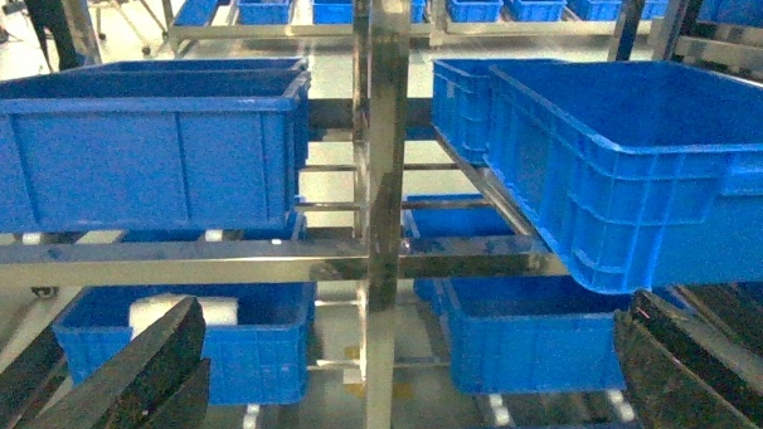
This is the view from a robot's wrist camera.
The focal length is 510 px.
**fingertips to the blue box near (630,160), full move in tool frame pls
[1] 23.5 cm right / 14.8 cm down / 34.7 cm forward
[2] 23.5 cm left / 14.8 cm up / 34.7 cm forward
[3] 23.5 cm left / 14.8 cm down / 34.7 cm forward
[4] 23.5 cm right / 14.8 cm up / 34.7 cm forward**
1

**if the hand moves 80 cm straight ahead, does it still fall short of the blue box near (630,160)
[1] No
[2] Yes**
1

